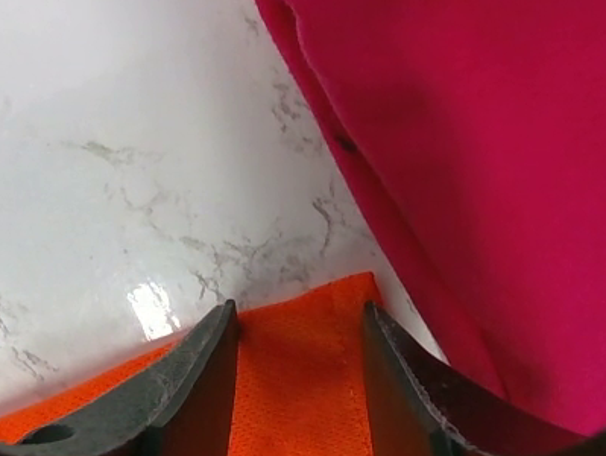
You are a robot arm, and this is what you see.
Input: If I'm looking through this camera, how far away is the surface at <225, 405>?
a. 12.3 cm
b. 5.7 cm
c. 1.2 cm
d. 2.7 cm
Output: a
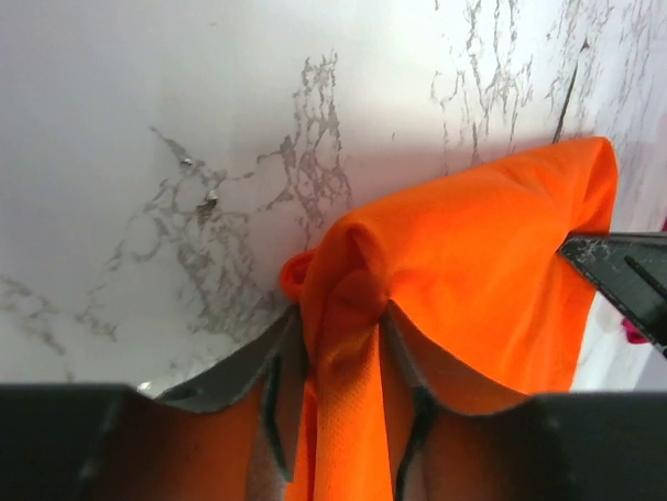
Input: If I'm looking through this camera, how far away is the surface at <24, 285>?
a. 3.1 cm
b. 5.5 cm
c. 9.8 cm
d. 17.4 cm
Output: c
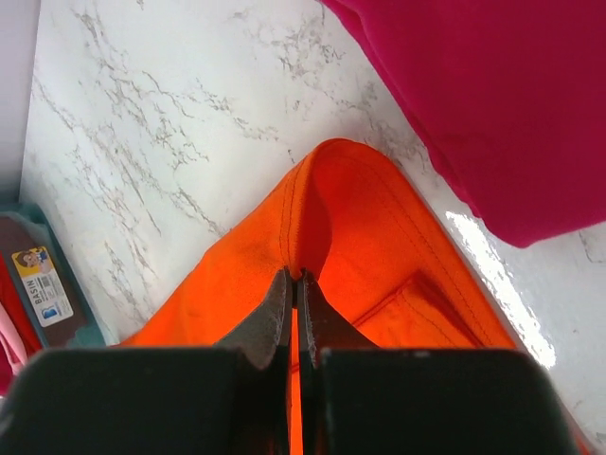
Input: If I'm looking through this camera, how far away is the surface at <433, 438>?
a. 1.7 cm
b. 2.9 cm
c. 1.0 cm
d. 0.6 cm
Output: b
